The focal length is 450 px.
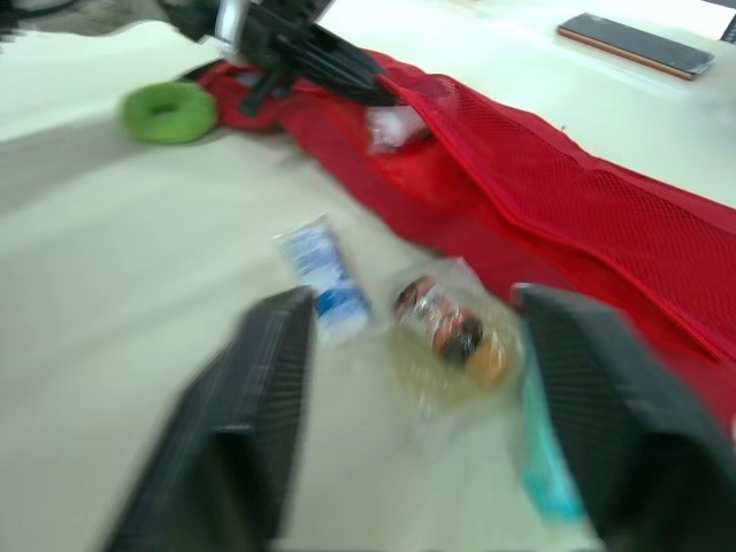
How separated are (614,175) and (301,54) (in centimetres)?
22.2

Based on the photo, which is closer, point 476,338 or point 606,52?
point 476,338

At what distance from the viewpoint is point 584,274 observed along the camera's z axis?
24.9 centimetres

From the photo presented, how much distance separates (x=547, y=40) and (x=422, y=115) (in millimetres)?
309

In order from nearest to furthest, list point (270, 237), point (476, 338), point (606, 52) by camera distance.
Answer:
point (476, 338), point (270, 237), point (606, 52)

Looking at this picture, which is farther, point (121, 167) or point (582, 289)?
point (121, 167)

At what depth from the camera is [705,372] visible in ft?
0.695

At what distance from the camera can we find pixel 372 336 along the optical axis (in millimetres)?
235

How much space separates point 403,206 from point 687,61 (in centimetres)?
39.6

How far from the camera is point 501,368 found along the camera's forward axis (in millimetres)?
221

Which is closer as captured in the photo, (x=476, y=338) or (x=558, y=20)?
(x=476, y=338)

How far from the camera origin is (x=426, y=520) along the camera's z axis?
0.581 ft

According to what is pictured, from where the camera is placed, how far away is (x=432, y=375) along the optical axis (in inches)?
8.73

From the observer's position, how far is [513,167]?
1.026 ft

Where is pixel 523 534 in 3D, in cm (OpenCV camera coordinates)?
(6.0, 10.3, 17.5)

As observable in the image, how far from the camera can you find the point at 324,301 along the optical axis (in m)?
0.223

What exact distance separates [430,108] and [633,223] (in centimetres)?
15.0

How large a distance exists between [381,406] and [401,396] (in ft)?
0.037

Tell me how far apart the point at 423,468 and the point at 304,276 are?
4.33 inches

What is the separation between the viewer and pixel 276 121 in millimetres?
363

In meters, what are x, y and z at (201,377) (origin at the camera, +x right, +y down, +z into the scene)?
(-0.026, 0.016, 0.068)

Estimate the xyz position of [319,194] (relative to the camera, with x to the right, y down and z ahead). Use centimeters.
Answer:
(-3.7, -5.5, 30.8)

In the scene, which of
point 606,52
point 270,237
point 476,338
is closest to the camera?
point 476,338
